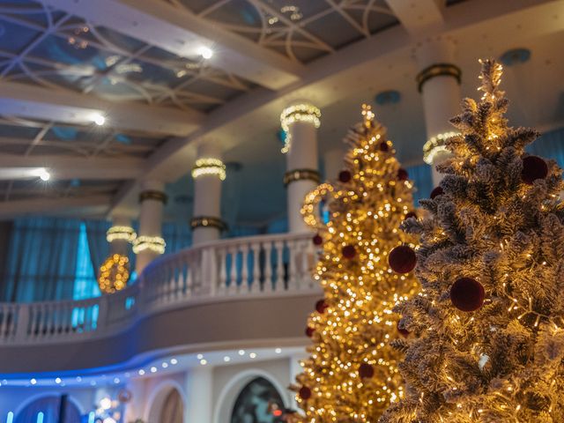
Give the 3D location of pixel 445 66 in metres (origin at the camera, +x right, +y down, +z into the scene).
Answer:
(2.35, -2.08, 8.69)

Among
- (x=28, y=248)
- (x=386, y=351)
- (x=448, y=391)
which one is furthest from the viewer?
(x=28, y=248)

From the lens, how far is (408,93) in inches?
422

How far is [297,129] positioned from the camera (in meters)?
10.2

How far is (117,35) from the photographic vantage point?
898cm

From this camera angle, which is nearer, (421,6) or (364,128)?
(364,128)

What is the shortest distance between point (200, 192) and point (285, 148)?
2.16 meters

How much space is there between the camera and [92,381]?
36.1 feet

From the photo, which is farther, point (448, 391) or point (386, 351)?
point (386, 351)

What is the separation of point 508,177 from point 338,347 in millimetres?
2365

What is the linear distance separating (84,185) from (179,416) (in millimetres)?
6793

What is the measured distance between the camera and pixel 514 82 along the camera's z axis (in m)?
10.4

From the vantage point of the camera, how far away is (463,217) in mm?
2625

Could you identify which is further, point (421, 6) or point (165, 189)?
point (165, 189)

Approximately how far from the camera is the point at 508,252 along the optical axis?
2.49 metres

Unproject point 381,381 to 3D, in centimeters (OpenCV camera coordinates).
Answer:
(73, 125, 445)

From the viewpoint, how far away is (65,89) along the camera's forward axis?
1019 centimetres

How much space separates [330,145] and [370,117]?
727cm

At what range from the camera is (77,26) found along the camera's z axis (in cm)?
866

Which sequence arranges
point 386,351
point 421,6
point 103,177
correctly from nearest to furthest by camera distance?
point 386,351
point 421,6
point 103,177

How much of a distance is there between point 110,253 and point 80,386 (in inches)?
145

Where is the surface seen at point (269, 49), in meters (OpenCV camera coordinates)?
(-0.20, -2.58, 9.63)

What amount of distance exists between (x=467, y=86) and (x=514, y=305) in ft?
29.1
